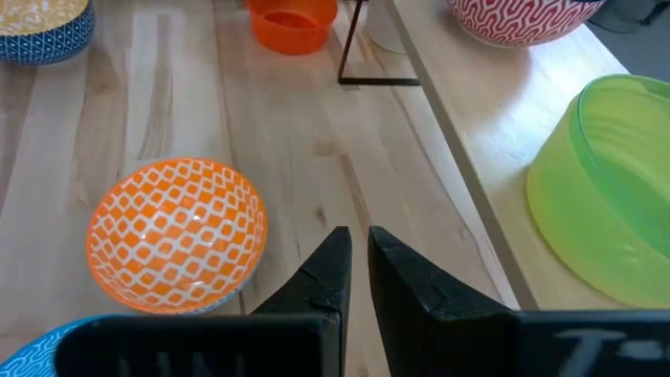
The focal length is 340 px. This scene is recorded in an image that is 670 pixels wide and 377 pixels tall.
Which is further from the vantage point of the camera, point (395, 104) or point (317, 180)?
point (395, 104)

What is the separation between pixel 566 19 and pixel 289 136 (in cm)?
25.5

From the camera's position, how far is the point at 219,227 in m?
0.284

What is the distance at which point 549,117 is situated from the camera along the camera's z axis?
0.231 m

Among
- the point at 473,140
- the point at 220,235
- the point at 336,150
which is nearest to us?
the point at 473,140

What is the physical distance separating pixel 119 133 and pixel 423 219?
1.019ft

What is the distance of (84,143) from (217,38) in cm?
20.8

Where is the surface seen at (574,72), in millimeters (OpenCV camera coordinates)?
(191, -93, 270)

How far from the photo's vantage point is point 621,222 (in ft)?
0.436

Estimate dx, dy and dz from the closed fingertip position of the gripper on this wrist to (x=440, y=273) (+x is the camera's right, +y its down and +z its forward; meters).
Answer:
(0.012, 0.000, -0.035)

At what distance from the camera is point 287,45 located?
0.430 m

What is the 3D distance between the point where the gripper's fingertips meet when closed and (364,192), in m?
0.240

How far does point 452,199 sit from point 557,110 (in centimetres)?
14.6

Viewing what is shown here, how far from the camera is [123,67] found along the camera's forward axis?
377mm

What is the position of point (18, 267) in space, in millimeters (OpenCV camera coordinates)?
(-235, 58, 252)

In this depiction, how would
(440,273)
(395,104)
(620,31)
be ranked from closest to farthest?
(440,273)
(395,104)
(620,31)

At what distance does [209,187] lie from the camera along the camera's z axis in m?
0.273

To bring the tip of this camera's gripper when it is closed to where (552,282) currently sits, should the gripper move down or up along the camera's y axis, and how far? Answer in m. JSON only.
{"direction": "down", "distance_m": 0.026}

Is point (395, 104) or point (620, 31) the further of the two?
point (620, 31)

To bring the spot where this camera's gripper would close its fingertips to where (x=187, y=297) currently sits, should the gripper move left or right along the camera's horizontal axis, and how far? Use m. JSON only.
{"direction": "left", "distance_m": 0.118}

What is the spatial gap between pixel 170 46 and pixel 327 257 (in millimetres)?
427

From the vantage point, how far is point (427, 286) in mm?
69

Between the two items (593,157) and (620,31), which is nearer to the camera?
(593,157)

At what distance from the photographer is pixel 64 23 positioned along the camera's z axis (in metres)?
0.329

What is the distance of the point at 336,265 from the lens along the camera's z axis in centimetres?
7.7

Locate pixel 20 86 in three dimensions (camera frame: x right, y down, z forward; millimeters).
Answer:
(-314, -103, 339)

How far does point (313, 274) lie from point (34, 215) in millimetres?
313
